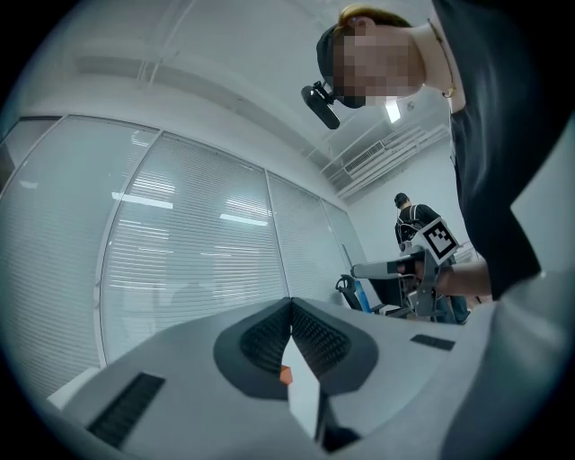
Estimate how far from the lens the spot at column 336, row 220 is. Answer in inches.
about 82.5 inches

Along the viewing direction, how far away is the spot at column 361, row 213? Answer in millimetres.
about 2604 millimetres

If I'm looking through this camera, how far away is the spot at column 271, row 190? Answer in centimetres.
about 132.3 centimetres

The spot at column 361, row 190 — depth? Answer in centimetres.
about 270.4 centimetres

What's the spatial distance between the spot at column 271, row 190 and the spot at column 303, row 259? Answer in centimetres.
about 73.0 centimetres

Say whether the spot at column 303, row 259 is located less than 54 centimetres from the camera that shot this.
no

